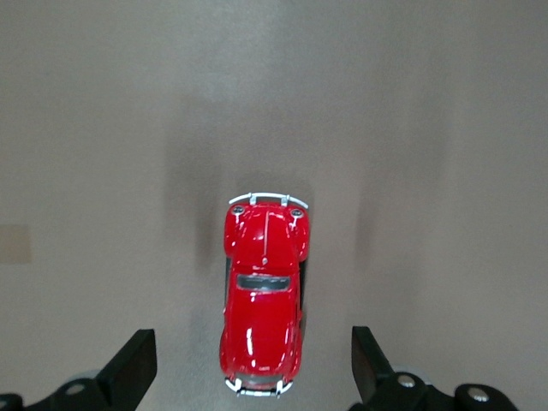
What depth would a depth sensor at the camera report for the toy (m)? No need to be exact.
0.15 m
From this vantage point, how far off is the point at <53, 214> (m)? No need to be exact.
0.18 m
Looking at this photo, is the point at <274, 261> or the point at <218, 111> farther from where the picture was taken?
The point at <218, 111>
